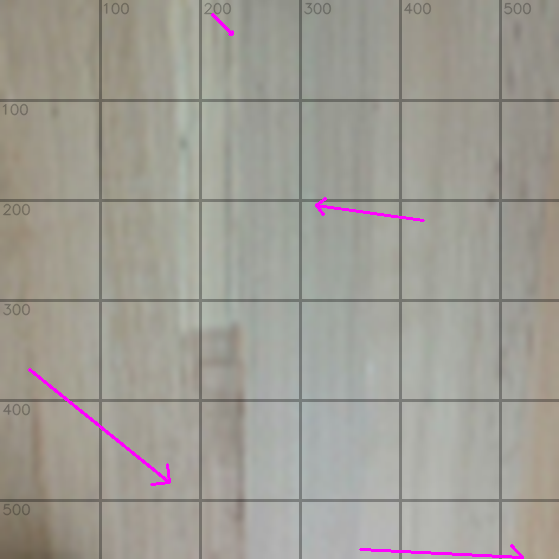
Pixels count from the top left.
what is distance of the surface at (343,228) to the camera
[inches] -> 16.0
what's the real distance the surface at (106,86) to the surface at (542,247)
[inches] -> 9.6
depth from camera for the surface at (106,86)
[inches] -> 14.2
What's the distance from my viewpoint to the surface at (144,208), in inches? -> 15.1
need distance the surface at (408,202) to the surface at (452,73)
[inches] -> 2.1
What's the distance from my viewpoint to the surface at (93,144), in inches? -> 14.5
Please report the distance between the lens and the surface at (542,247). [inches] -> 17.3
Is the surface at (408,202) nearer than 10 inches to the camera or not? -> Nope.
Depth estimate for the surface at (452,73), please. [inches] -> 15.6
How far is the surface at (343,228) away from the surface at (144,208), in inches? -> 4.0
